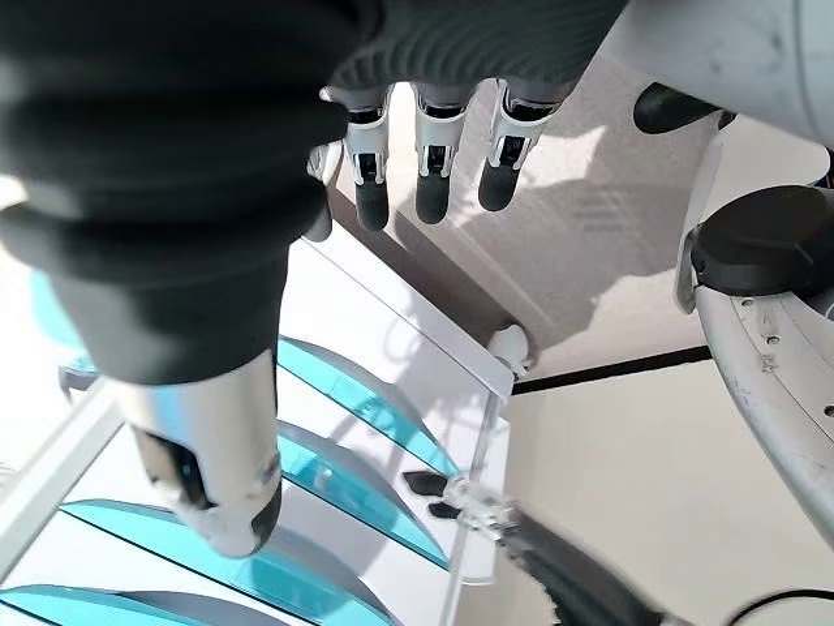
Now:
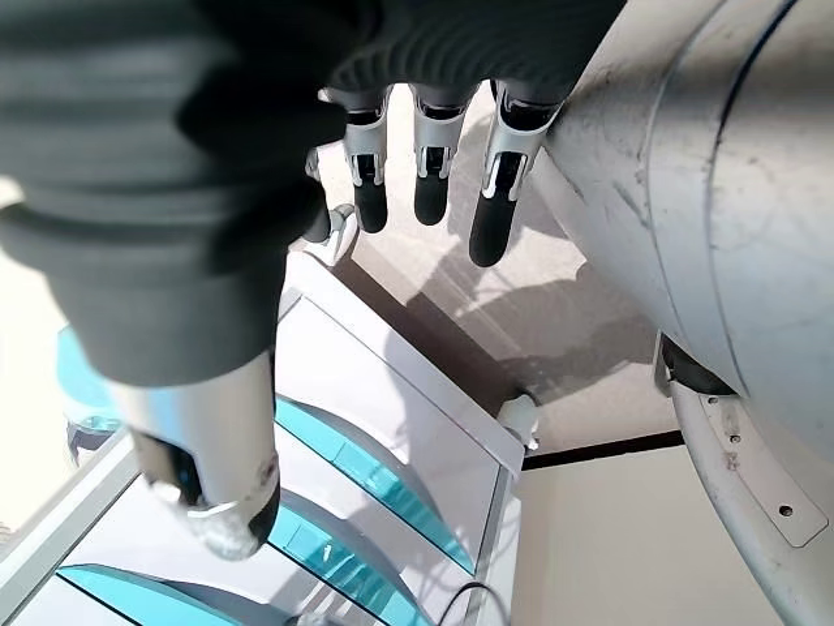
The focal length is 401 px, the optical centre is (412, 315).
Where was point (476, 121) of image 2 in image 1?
hidden
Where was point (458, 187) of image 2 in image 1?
hidden
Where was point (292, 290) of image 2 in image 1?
hidden
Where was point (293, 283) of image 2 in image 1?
hidden
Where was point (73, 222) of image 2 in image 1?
on the gripper
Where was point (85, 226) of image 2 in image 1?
on the gripper
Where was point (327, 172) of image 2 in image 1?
hidden
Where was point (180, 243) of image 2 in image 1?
on the gripper
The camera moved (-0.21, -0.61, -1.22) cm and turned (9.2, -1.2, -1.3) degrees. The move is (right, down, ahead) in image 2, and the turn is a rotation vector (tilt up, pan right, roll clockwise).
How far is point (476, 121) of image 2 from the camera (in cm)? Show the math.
Same point in image 1: hidden, so can't triangulate
Depth by eye ≈ 64.1 cm
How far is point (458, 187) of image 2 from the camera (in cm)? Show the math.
Same point in image 1: hidden, so can't triangulate
Depth by eye ≈ 71.5 cm
